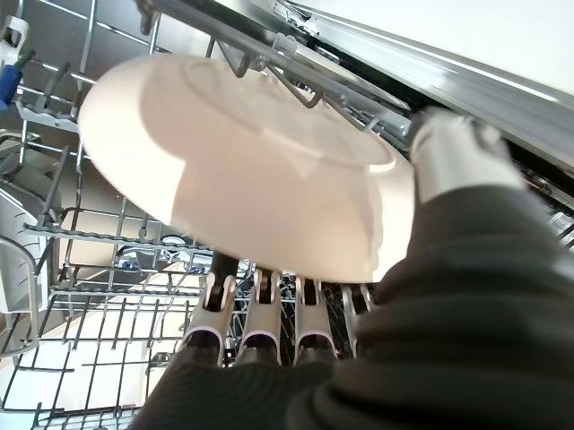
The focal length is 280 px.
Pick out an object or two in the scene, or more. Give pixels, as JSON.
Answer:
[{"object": "plate", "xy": [243, 171]}, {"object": "dishwasher rack", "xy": [80, 313]}]

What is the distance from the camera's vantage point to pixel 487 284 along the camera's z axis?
0.050m

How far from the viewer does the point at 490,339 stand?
0.143ft
